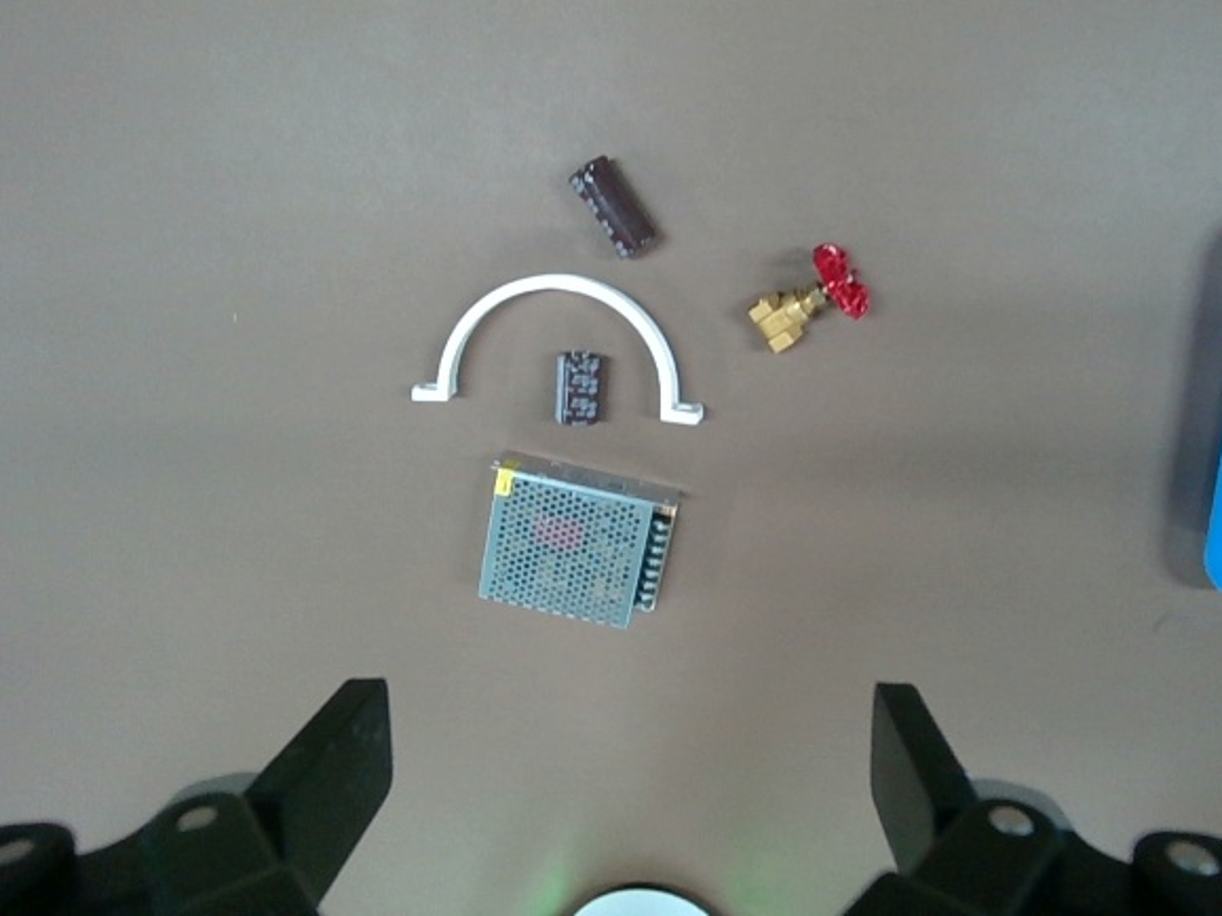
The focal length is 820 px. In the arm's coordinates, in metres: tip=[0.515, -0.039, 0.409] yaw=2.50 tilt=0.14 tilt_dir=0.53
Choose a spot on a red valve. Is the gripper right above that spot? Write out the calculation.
Red valve: at (841, 283)
Spot straight below the gripper: (699, 380)
Gap right in the image ≈ 0.091 m
Gap up in the image ≈ 0.068 m
Image right, in the arm's axes = (cos(yaw), sin(yaw)) = (cos(2.50), sin(2.50)) = (-0.801, 0.598)
Image up, in the arm's axes = (-sin(yaw), cos(yaw)) = (-0.598, -0.801)
Move = gap right × image right + gap up × image up = 0.091 × (-0.801, 0.598) + 0.068 × (-0.598, -0.801) = (-0.114, 0.000) m
New position = tip + move = (0.515, -0.039) + (-0.114, 0.000) = (0.401, -0.039) m
Distance to move = √((-0.114)² + 0.000²) = 0.114 m
Lined up (within 0.02 m)? 0.114 ≥ 0.02, so no
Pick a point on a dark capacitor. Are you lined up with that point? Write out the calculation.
Dark capacitor: at (598, 182)
Spot straight below the gripper: (699, 380)
Gap right in the image ≈ -0.060 m
Gap up in the image ≈ 0.132 m
Image right, in the arm's axes = (cos(yaw), sin(yaw)) = (cos(2.50), sin(2.50)) = (-0.801, 0.598)
Image up, in the arm's axes = (-sin(yaw), cos(yaw)) = (-0.598, -0.801)
Move = gap right × image right + gap up × image up = -0.060 × (-0.801, 0.598) + 0.132 × (-0.598, -0.801) = (-0.031, -0.142) m
New position = tip + move = (0.515, -0.039) + (-0.031, -0.142) = (0.484, -0.181) m
Distance to move = √((-0.031)² + (-0.142)²) = 0.145 m
Lined up (within 0.02 m)? 0.145 ≥ 0.02, so no
